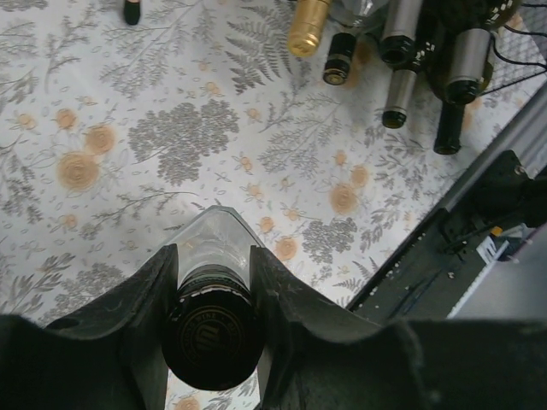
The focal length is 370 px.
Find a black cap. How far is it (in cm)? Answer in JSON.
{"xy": [213, 337], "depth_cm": 10.2}
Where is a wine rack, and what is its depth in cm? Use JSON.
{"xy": [532, 42], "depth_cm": 61.0}
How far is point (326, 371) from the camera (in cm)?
5.6
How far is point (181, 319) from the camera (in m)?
0.10
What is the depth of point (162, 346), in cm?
10.3
